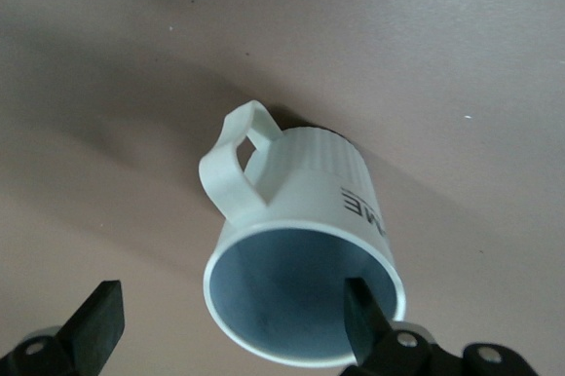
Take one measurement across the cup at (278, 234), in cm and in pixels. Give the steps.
Actual span: about 6.7 cm
Edges: (220, 237), (383, 230)
Span in the image = sqrt((383 - 220)^2 + (237 - 230)^2) = 163 px
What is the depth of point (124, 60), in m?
0.220
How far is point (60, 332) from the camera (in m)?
0.113
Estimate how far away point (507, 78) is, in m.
0.194
